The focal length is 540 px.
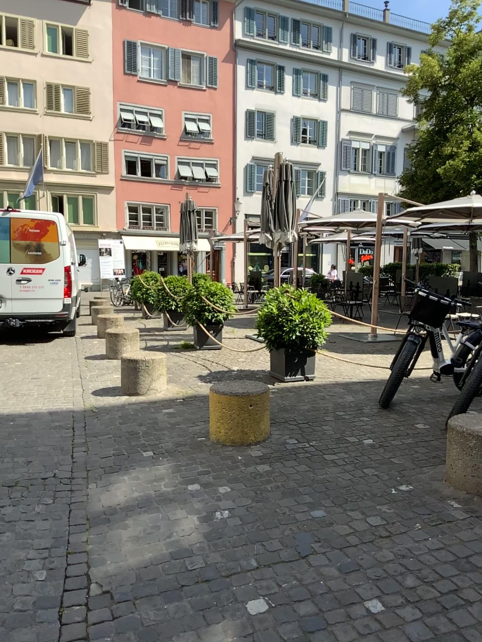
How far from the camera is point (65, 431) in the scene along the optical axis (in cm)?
446

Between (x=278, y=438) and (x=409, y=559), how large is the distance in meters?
1.80

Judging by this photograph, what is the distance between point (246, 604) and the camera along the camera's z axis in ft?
7.38

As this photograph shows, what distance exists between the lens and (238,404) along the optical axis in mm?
4207

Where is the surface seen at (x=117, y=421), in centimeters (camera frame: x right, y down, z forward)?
(-110, 91, 475)

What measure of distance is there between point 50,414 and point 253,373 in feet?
6.26

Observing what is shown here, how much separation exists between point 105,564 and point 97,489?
86cm

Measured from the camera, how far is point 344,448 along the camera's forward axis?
4.05 m

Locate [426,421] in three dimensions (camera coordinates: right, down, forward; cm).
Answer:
(163, 90, 473)

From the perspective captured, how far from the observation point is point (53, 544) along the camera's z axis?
2.71 metres

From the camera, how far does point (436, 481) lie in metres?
3.48

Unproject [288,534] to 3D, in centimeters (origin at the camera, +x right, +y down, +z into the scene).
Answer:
(25, 113, 281)

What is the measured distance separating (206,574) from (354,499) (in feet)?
3.72

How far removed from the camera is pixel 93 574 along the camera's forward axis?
8.07ft

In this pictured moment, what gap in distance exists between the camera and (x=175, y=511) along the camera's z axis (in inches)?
121

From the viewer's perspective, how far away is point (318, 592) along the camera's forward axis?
2320 millimetres
